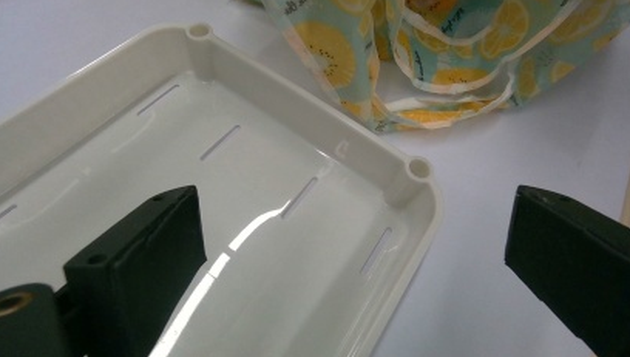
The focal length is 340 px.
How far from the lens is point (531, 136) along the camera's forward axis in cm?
25.6

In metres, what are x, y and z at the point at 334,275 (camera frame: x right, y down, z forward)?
(0.011, 0.054, 0.185)

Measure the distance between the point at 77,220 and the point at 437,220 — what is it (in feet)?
0.629

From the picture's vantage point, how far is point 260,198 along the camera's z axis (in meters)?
0.201

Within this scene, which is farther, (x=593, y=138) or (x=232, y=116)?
(x=593, y=138)

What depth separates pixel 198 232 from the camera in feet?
0.290

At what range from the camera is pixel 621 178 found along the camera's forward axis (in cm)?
24.9

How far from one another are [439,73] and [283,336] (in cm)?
21.1

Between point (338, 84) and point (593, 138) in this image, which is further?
point (593, 138)

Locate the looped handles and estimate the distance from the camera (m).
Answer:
(447, 108), 0.247 m

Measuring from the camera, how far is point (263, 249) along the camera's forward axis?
7.37 inches

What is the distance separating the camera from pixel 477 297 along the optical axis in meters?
0.190

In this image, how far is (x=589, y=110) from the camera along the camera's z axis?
0.918ft

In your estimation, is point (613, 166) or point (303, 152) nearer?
point (303, 152)

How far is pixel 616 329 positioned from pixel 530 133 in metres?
0.232

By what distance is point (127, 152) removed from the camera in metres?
0.205

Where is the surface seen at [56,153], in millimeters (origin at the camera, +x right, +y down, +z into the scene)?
(-150, -14, 195)

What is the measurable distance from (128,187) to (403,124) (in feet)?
0.599
